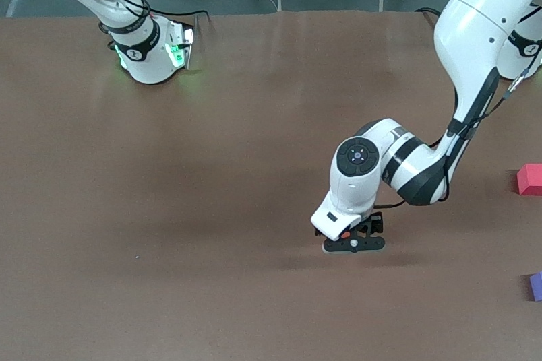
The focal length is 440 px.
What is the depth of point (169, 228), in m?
1.136
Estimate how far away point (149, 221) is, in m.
1.144
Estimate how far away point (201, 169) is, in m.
1.197
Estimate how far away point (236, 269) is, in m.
1.098
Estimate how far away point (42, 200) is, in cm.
116.7
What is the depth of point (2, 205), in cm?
116.6
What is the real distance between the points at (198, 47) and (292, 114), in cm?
38.0
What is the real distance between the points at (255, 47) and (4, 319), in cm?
97.5
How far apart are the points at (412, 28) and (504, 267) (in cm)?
76.2
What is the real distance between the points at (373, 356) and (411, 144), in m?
0.515
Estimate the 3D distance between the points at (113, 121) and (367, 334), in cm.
91.1
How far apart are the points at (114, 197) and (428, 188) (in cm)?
84.9
